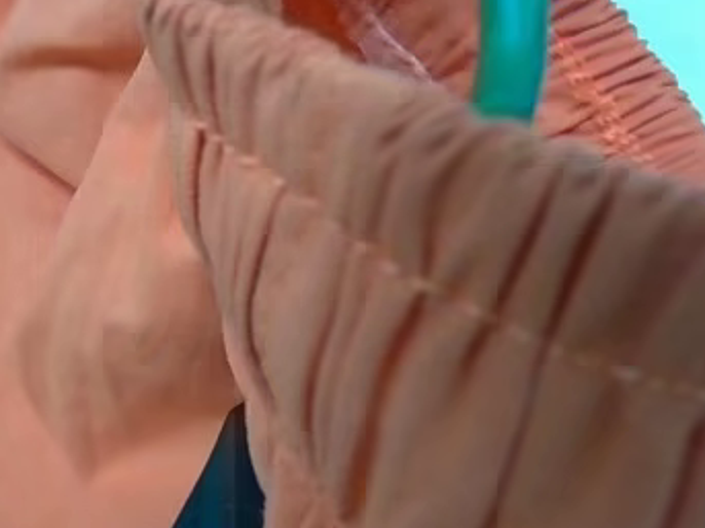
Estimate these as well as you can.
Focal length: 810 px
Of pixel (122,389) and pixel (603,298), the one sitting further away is pixel (122,389).
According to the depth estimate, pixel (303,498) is 65 millimetres from the camera.
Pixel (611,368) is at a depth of 60 millimetres.
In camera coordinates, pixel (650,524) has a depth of 61 millimetres.
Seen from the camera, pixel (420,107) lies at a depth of 61 millimetres.
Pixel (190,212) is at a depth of 73 millimetres.
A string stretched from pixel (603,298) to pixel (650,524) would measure 17 millimetres.
